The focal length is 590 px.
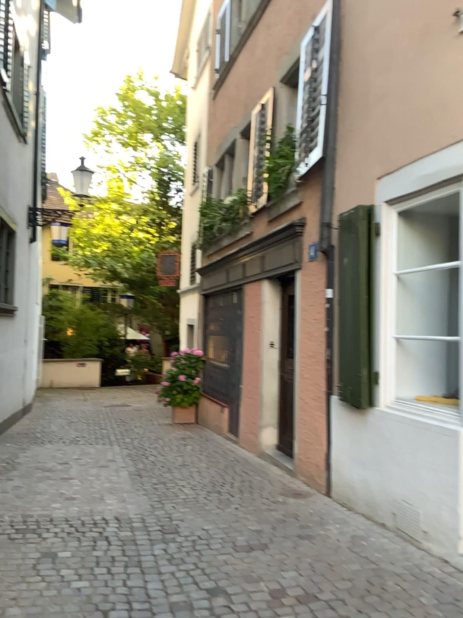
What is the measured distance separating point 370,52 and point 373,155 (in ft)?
2.75

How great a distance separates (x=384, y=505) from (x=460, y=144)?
2.44 meters

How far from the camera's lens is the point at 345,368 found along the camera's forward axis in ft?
15.4

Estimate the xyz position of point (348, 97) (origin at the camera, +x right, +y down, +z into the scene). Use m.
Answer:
(0.95, -1.72, 4.80)

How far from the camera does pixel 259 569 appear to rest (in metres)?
3.39

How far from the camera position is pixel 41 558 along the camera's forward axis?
3.52 m

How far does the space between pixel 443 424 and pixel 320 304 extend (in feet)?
5.35

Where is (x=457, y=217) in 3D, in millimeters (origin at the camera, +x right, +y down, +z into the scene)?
(1595, -646, 4165)

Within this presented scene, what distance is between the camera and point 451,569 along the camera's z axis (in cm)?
334

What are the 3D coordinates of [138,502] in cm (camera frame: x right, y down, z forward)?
(-74, 154, 475)

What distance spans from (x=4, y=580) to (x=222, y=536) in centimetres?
139

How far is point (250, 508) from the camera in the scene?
15.2 ft

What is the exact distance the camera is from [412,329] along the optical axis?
14.5 ft

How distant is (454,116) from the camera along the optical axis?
3.58 metres

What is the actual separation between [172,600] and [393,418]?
194cm

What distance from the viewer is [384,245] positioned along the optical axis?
437 cm

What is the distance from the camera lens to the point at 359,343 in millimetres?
4569
